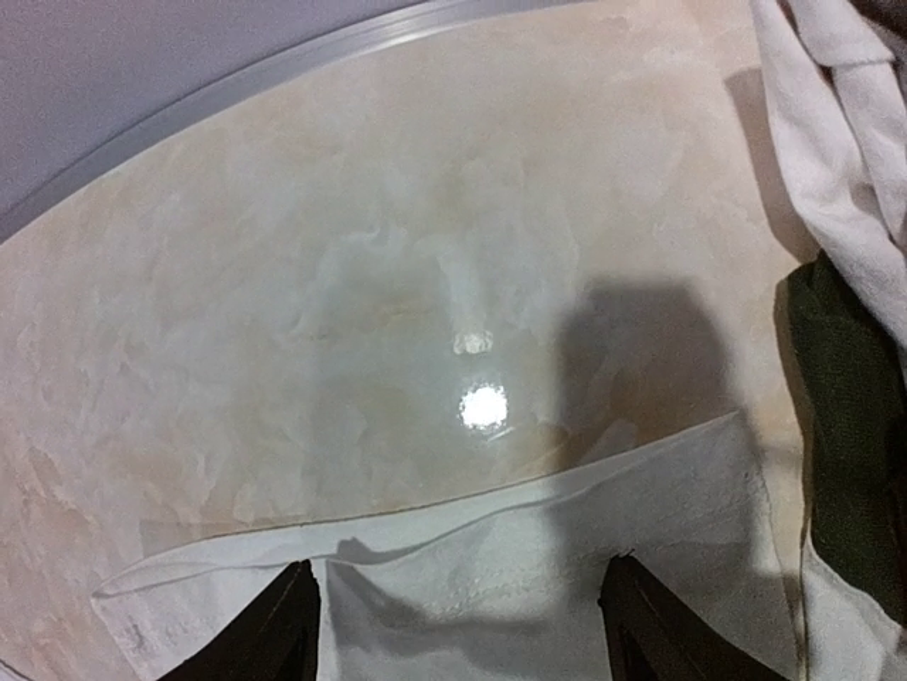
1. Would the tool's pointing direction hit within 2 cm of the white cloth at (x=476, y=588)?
Yes.
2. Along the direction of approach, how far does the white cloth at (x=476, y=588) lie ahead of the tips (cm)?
0.6 cm.
